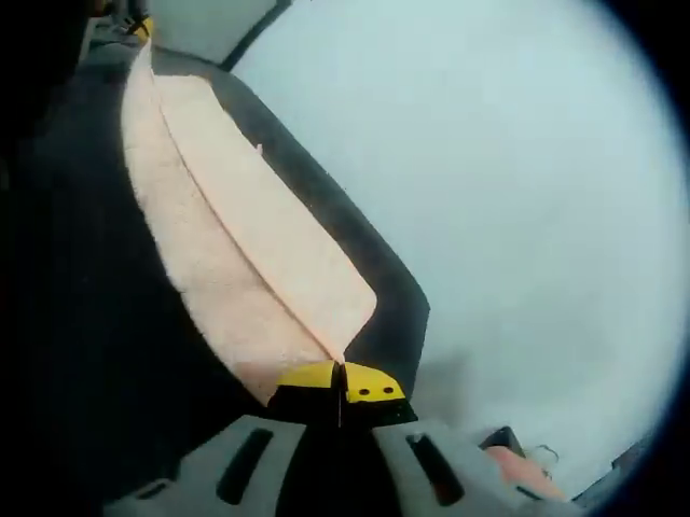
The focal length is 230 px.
Question: Judging by depth only, is point (451, 378) nearer to the viewer than point (477, 287)?
Answer: No

Question: how far away is point (432, 137) from the camera in this shot
Give it in centimeters.
Answer: 45.7 centimetres or so.

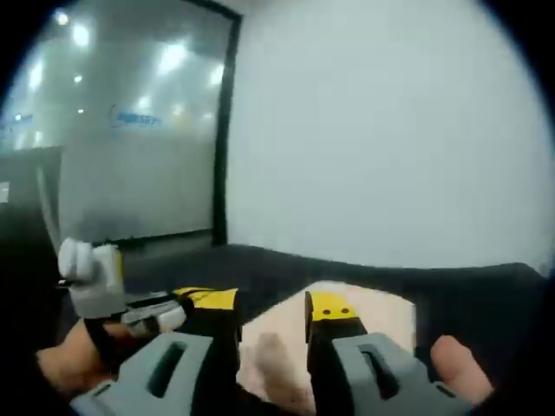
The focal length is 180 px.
Question: Judging by depth only, is point (123, 195) nearer to the viewer than point (377, 152)?
Answer: No

Question: how far away is point (377, 204) from the camera in this shot
Give it in centimeters.
Answer: 44.1 centimetres or so.

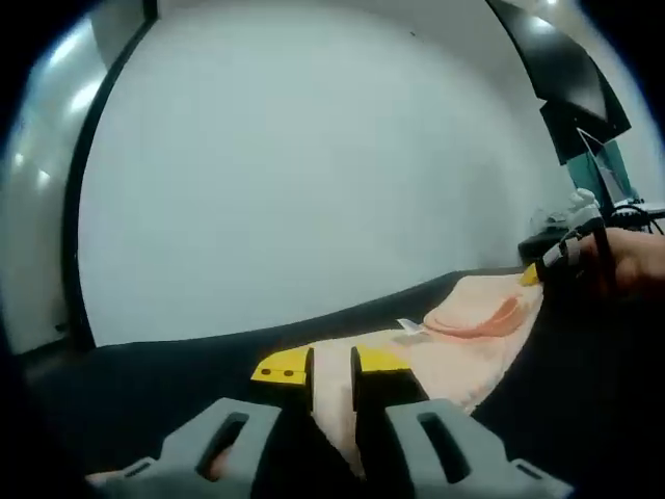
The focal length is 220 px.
Question: Judging by depth only, is point (244, 248) nearer to the viewer than point (339, 141)?
Answer: Yes

Question: how far away is point (330, 162) from the camera in this shot
Give it in centimeters.
Answer: 55.5 centimetres or so.

